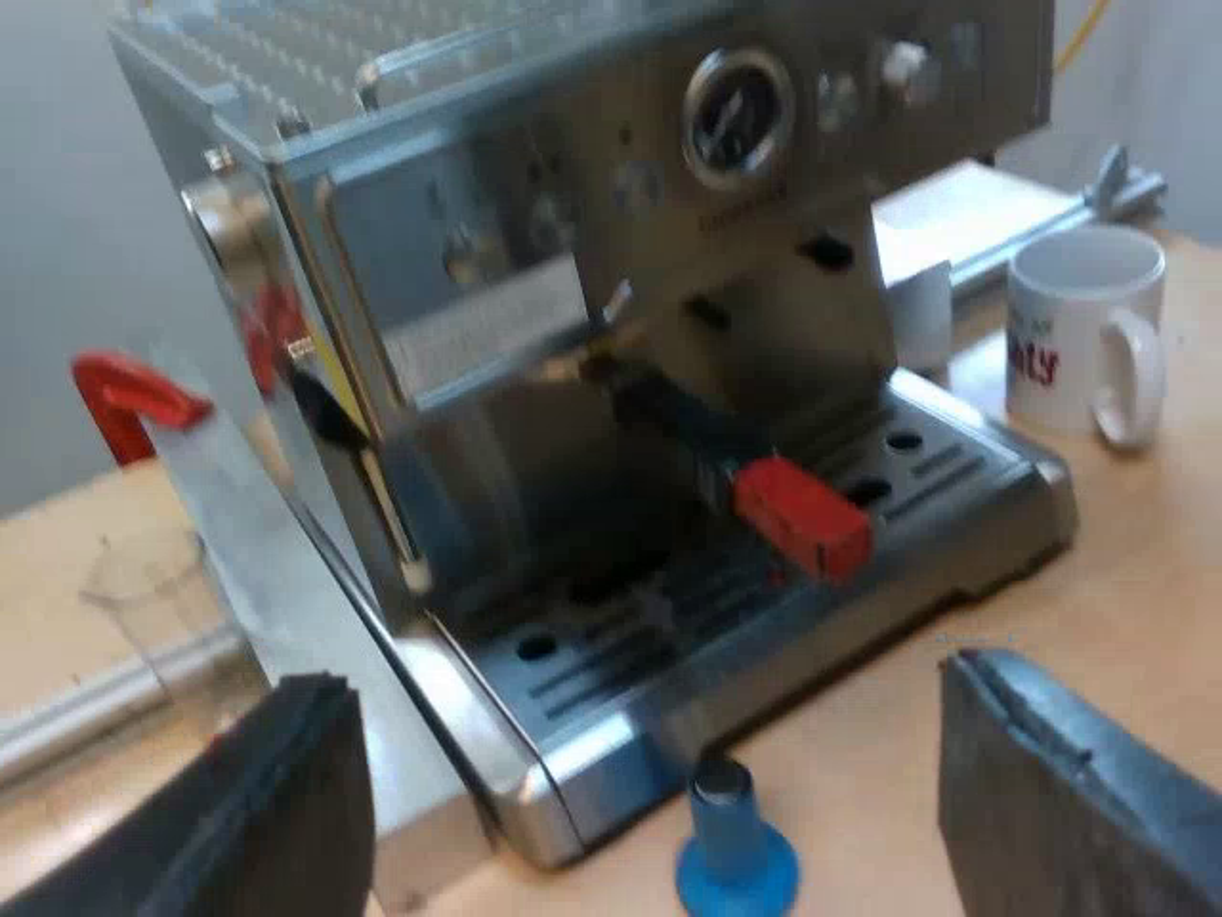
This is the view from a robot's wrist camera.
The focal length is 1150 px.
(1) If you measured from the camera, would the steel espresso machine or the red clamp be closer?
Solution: The steel espresso machine
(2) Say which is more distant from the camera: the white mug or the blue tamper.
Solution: The white mug
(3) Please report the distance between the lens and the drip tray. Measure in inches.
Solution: 22.5 inches
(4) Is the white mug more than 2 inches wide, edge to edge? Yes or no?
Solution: Yes
